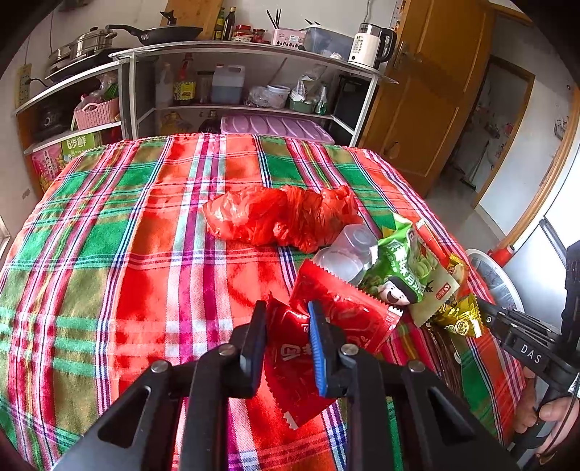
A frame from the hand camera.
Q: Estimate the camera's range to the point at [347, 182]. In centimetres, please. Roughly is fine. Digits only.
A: 28
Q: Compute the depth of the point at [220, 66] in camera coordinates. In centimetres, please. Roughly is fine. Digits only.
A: 77
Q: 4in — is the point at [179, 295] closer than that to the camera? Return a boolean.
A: false
